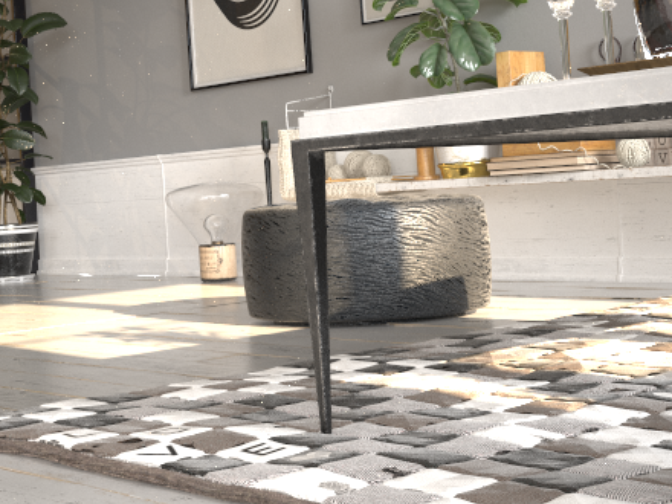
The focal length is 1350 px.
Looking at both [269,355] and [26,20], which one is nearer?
[269,355]

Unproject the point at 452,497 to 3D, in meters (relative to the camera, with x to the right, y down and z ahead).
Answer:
(0.14, 0.29, 1.66)

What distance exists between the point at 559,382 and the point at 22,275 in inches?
188

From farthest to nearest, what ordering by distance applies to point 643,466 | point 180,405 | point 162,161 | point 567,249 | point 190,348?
point 162,161 → point 567,249 → point 190,348 → point 180,405 → point 643,466

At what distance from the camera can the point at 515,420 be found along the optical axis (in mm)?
2121

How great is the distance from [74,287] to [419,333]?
9.51 ft

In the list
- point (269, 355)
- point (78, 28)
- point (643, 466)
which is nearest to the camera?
point (643, 466)

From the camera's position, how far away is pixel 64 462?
6.60ft

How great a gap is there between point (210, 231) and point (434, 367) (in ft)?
10.6

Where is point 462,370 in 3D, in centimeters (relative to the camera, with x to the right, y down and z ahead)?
(24, 23, 270)

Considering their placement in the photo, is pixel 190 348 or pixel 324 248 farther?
pixel 190 348

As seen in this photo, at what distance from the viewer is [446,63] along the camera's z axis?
17.2 ft

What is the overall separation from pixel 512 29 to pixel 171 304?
1.63 meters

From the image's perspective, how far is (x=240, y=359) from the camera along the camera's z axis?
3.20m

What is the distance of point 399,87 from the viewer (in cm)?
552

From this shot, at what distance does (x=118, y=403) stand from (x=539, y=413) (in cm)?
76

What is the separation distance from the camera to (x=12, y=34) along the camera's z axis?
24.2 ft

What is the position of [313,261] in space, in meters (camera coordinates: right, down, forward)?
(-0.03, 0.01, 2.05)

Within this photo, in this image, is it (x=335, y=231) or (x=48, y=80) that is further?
(x=48, y=80)

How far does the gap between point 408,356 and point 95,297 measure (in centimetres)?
275

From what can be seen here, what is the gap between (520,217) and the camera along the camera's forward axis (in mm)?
5161

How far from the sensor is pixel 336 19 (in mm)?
5735

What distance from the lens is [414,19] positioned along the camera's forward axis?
5434 mm
